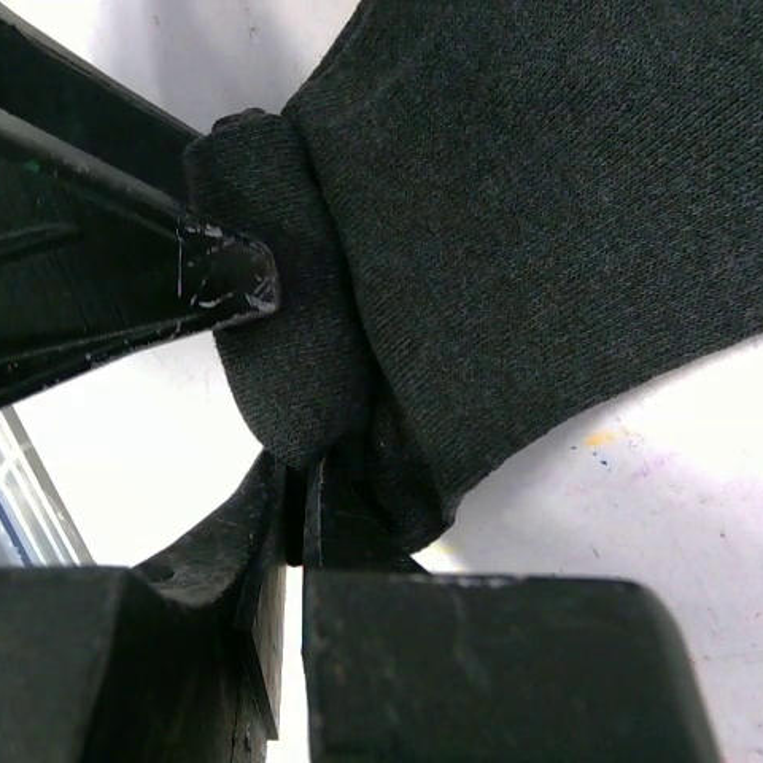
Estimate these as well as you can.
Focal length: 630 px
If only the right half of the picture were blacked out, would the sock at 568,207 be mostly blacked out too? yes
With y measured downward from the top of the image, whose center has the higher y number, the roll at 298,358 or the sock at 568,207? the roll
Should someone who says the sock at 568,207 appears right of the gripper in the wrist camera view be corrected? no
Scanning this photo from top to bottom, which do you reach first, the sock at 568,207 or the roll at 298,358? the sock
